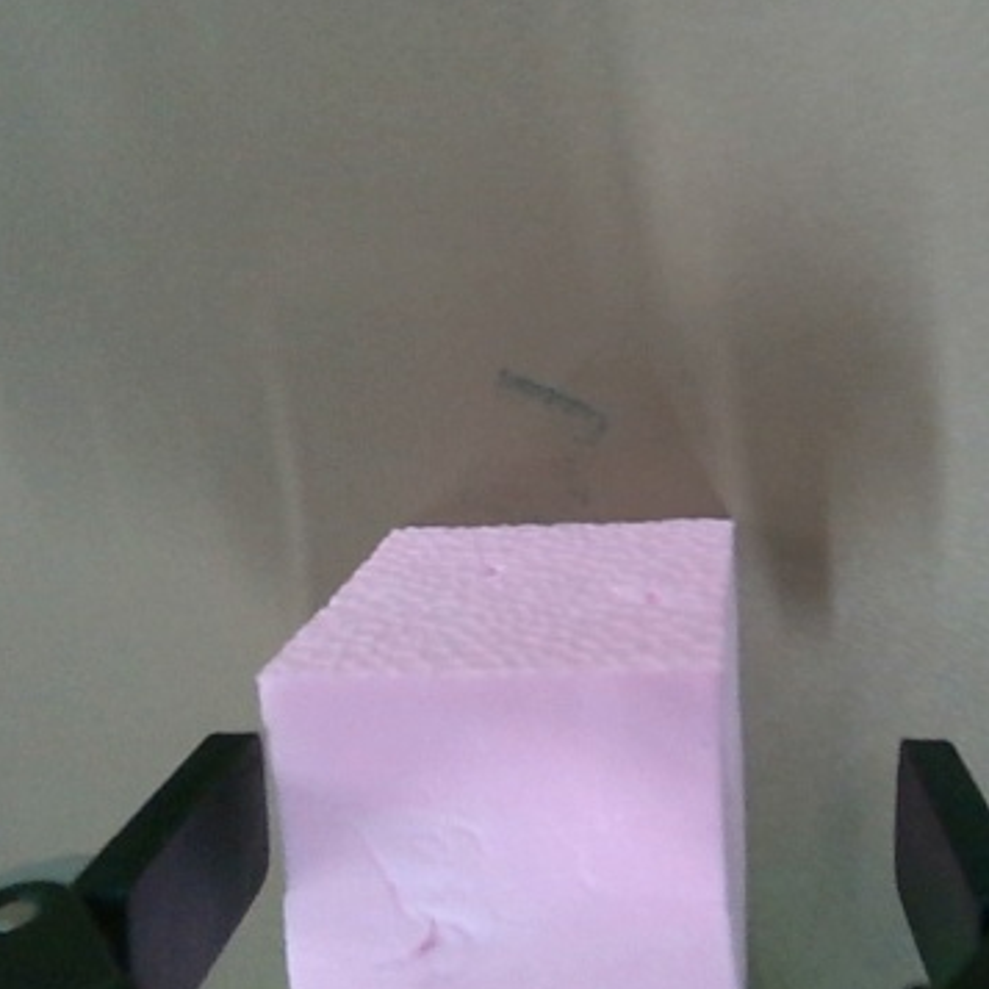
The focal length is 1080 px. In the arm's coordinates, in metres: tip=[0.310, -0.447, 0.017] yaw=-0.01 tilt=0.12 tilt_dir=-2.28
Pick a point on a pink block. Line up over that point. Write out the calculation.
Pink block: at (508, 799)
Where the gripper would land: (581, 800)
Error right in the image ≈ -0.002 m
Error up in the image ≈ 0.022 m
Image right, in the arm's axes = (cos(yaw), sin(yaw)) = (cos(-0.01), sin(-0.01)) = (1.000, -0.010)
Image up, in the arm's axes = (-sin(yaw), cos(yaw)) = (0.010, 1.000)
Move = error right × image right + error up × image up = -0.002 × (1.000, -0.010) + 0.022 × (0.010, 1.000) = (-0.002, 0.022) m
Target = tip + move = (0.310, -0.447) + (-0.002, 0.022) = (0.308, -0.425) m
Distance to move = √((-0.002)² + 0.022²) = 0.022 m
Lined up before the move (within 0.02 m)? 0.022 ≥ 0.02, so no
